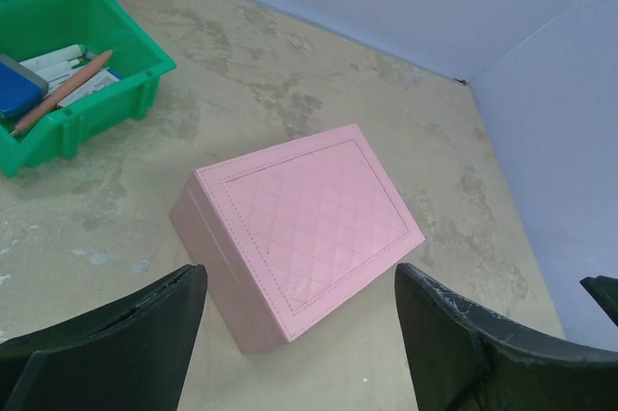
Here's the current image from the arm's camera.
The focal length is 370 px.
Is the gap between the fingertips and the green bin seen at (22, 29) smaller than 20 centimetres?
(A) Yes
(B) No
B
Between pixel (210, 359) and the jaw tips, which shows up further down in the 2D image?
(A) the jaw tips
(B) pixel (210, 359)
B
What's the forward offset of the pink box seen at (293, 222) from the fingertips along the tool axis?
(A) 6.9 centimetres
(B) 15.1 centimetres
B
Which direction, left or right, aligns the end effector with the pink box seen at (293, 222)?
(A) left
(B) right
A
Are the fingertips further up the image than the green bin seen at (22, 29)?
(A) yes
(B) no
B
